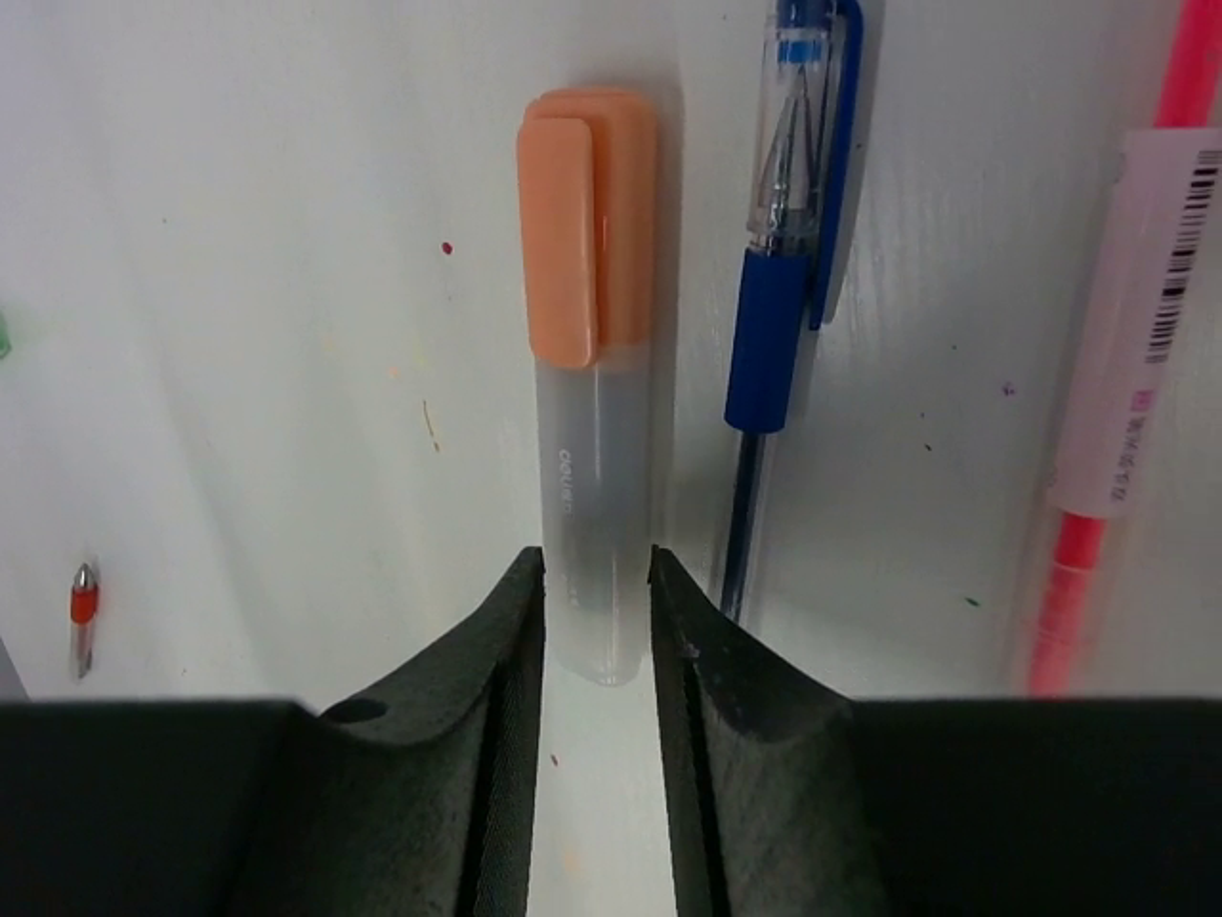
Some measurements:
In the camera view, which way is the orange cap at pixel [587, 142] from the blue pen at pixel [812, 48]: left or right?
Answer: Left
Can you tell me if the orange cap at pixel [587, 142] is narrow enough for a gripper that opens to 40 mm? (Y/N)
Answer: Y
